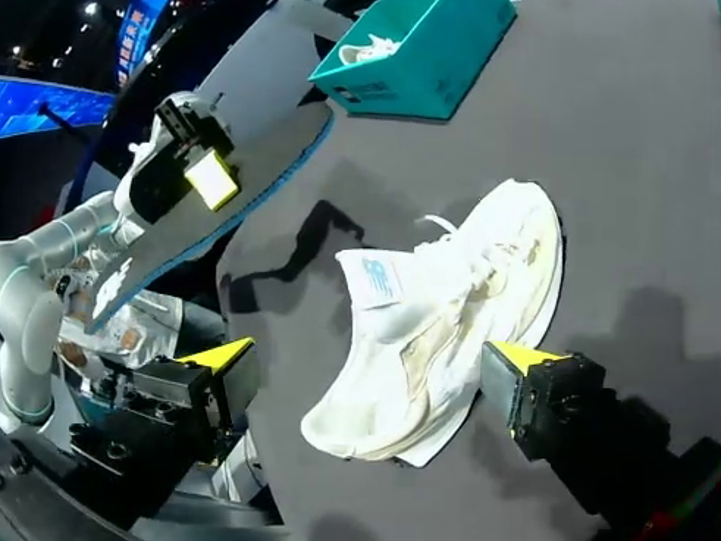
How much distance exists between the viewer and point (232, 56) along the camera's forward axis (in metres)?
1.865

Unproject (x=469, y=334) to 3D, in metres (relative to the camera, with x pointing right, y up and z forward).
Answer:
(0.075, -0.046, 0.206)

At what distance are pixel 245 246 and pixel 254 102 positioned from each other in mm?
1855

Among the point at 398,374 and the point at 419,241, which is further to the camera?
the point at 419,241

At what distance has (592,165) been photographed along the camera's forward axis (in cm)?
23.3

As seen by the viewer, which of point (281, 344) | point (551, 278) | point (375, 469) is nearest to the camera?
point (551, 278)

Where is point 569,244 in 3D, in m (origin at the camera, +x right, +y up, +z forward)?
(0.188, 0.018, 0.236)

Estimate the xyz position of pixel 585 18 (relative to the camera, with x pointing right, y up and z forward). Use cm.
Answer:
(34.8, 37.2, 26.0)

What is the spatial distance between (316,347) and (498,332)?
0.289 metres

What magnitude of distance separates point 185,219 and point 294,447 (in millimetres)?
349

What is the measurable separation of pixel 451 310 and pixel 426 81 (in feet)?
1.125

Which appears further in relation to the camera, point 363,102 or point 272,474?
point 363,102

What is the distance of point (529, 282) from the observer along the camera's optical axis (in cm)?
21.1

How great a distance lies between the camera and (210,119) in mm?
228

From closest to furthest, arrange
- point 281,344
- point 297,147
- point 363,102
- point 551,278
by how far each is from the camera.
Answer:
point 297,147 → point 551,278 → point 281,344 → point 363,102

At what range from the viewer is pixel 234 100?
2.030 meters

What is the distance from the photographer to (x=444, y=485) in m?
0.231

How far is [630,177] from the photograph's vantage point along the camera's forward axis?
0.198 m

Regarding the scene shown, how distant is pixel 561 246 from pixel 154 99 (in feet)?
8.907

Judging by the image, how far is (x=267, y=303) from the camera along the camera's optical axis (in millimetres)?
596

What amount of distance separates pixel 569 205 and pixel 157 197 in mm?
384

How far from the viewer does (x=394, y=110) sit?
0.517 metres
